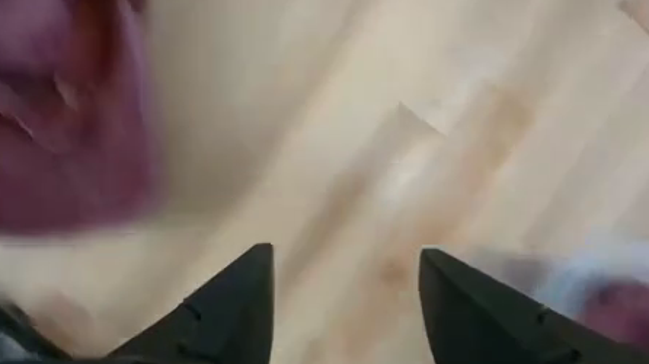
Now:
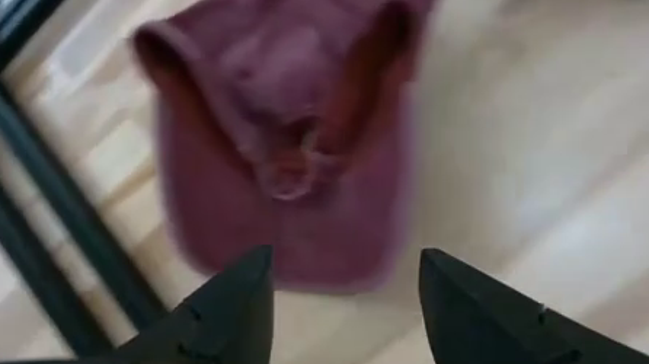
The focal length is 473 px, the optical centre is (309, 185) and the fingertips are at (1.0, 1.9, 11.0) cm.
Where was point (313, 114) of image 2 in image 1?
[59, 60]
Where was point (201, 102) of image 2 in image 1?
out of view
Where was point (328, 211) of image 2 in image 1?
[97, 150]
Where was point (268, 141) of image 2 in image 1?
[26, 98]
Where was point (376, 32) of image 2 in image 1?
out of view
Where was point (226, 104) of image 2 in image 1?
out of view
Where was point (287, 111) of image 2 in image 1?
[34, 62]
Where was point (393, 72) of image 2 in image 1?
[119, 7]
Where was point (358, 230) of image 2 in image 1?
[130, 160]
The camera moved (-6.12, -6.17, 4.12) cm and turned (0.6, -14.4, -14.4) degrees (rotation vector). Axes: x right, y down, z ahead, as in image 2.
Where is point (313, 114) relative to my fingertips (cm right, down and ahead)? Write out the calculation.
Match in image 1: (59, 60)
Lens distortion: small
With the camera's turn undone = (59, 60) rotated by (-0.6, 14.4, 14.4) degrees = (229, 36)
Parallax in x = 229 - 313 = -84 px
Pixels from centre = 229 - 309 = -80 px
Depth = (focal length * move right - pixels from centre * move ahead) / parallax = (473 * (-6.12) - (-80) * 4.12) / (-84) = (-2894.76 - (-329.6)) / (-84) = -2565.16 / (-84) = 30.5 cm
Right of the camera = (x - centre x) * depth / focal length = (313 - 309) * 30.5 / 473 = 0.3 cm
Down from the camera = (y - centre y) * depth / focal length = (114 - 185) * 30.5 / 473 = -4.6 cm
From the fingertips = (right, down, depth) - fingertips = (0.3, -4.6, 30.5) - (1.0, 1.9, 11.0) = (-0.7, -6.5, 19.5) cm
Between the fingers? no
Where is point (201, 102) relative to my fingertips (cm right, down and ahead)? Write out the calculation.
Match in image 1: out of view, so can't triangulate
Estimated depth ~ 28.8 cm
Right of the camera = (x - centre x) * depth / focal length = (201 - 309) * 28.8 / 473 = -6.6 cm
Down from the camera = (y - centre y) * depth / focal length = (102 - 185) * 28.8 / 473 = -5.1 cm
From the fingertips = (right, down, depth) - fingertips = (-6.6, -5.1, 28.8) - (1.0, 1.9, 11.0) = (-7.6, -7.0, 17.8) cm
Between the fingers? no
